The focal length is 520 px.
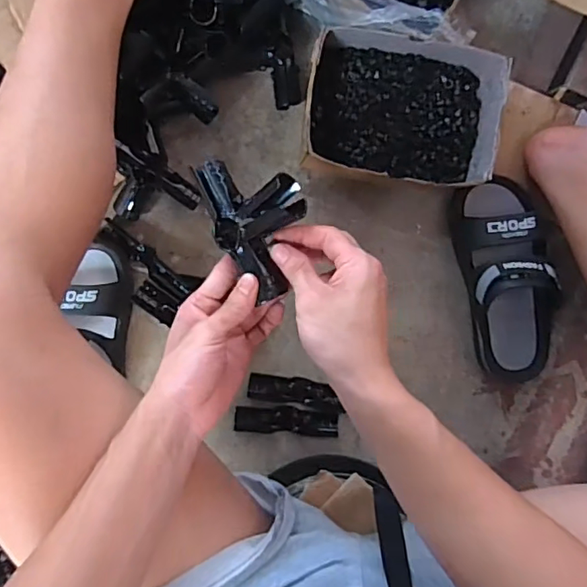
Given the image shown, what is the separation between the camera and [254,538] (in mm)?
456

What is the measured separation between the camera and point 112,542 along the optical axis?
356 millimetres

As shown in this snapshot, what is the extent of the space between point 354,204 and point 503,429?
34.7 cm

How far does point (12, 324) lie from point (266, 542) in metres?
0.27

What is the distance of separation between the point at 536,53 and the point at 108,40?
525mm

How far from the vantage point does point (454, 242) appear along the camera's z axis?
65.9 centimetres

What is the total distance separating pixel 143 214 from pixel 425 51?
37.7 cm

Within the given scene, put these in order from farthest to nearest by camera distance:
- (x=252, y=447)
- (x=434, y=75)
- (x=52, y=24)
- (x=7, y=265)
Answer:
(x=252, y=447)
(x=434, y=75)
(x=52, y=24)
(x=7, y=265)

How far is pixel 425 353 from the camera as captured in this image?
26.92 inches

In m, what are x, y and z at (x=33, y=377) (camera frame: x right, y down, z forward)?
(-0.196, 0.061, 0.389)

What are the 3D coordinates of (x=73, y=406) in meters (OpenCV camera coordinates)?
(-0.173, 0.087, 0.407)

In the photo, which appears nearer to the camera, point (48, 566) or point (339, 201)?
point (48, 566)

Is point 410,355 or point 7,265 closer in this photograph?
point 7,265

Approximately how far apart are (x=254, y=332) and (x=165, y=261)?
22.3 centimetres

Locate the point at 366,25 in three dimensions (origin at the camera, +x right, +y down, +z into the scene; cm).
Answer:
(7.7, -29.1, 54.6)

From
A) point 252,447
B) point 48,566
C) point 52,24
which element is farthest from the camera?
point 252,447

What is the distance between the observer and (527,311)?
0.67m

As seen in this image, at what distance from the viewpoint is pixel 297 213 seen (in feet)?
1.34

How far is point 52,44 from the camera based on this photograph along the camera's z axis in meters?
0.43

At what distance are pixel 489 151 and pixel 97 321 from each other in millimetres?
491

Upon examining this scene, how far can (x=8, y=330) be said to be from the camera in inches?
15.03

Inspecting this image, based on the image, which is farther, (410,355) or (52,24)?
(410,355)

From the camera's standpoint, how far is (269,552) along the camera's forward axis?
45.4 cm
